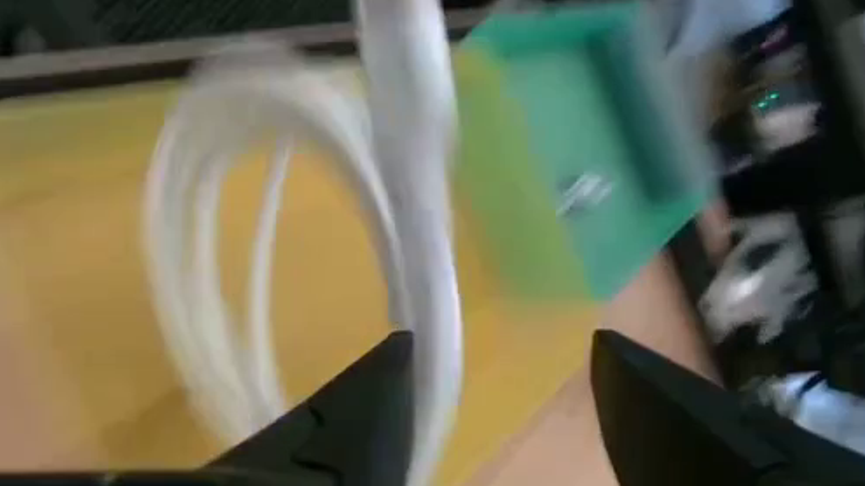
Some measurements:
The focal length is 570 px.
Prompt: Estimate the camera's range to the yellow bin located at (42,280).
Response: 0.203m

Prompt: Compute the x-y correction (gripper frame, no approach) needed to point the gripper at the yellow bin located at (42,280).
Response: Left: 0.158m, then down: 0.024m

